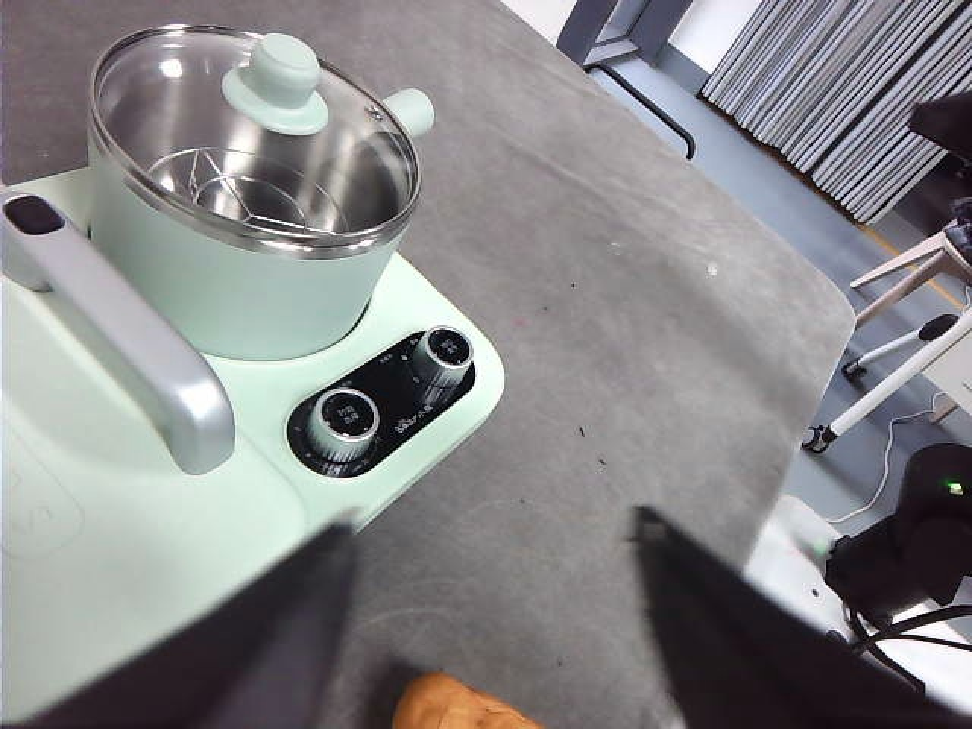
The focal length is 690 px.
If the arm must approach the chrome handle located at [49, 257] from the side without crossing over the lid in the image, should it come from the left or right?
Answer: Left
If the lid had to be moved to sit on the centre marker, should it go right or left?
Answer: Right
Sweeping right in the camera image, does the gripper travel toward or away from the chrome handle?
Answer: Away from
